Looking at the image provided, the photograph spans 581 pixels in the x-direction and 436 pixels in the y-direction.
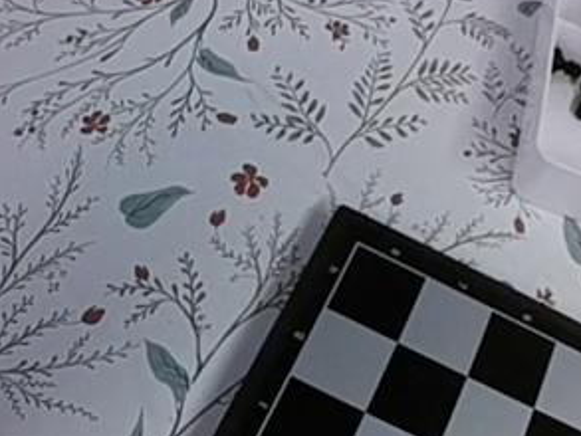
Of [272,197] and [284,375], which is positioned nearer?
[284,375]

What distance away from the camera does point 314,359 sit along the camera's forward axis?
255 millimetres

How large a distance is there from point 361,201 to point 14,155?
16.5 cm

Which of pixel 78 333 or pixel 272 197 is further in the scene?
pixel 272 197

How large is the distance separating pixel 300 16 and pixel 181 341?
189 millimetres

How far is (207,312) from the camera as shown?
27.7 cm

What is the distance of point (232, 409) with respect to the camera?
0.244 meters

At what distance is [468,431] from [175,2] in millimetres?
264

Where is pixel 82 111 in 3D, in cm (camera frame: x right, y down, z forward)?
(-10.1, -5.2, 31.7)

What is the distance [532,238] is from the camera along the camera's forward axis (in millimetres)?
308

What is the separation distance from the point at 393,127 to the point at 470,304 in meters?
0.101

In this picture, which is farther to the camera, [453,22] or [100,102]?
[453,22]

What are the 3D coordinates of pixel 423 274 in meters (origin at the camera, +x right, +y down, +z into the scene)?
(0.055, 0.023, 0.276)

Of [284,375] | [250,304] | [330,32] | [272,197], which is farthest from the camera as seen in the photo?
[330,32]

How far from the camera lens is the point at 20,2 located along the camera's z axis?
0.349m

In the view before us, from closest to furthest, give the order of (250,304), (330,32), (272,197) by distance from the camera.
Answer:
(250,304) → (272,197) → (330,32)

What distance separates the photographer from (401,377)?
25.5cm

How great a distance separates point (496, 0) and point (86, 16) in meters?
0.238

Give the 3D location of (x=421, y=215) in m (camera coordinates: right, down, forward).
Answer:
(0.060, -0.002, 0.308)

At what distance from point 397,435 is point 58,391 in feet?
0.444

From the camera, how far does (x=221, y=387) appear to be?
0.864 ft

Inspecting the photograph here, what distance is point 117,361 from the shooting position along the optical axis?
0.867 feet

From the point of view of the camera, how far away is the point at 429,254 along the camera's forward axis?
281 millimetres
